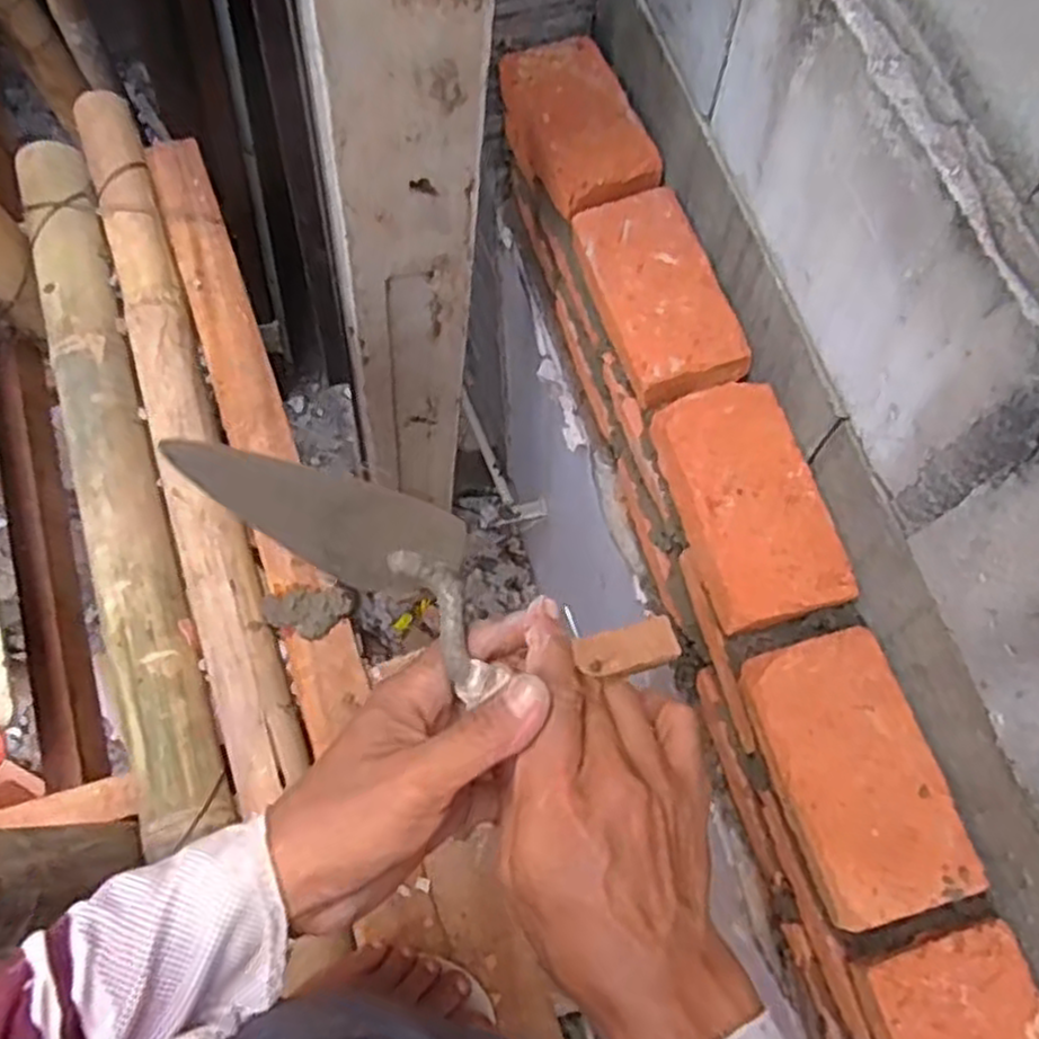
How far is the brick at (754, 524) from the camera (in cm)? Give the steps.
Opposite edges: (707, 389), (793, 618)
Physical span ≈ 20.7 cm
Span in the image = √((793 − 707)² + (618 − 389)²) = 245 px
Focal length ≈ 830 px
Depth = focal length × physical span ÷ span in the image = 830 × 20.7 ÷ 245 = 70.1 cm
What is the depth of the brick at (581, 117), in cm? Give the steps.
Opposite edges: (543, 45), (605, 203)
Physical span ≈ 17.9 cm
Span in the image = √((605 − 543)² + (203 − 45)²) = 170 px
Depth = focal length × physical span ÷ span in the image = 830 × 17.9 ÷ 170 = 87.4 cm
